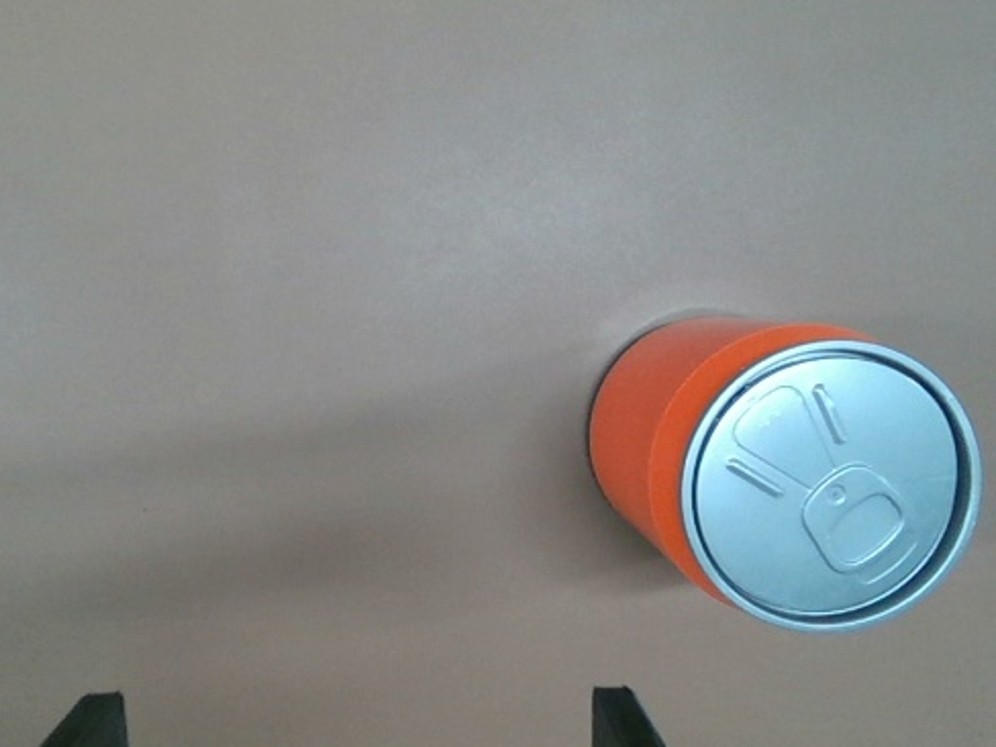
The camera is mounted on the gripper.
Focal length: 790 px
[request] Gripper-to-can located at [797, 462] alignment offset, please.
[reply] right by 22.5 centimetres / up by 0.1 centimetres
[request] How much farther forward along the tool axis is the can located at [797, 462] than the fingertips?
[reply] 26.9 centimetres
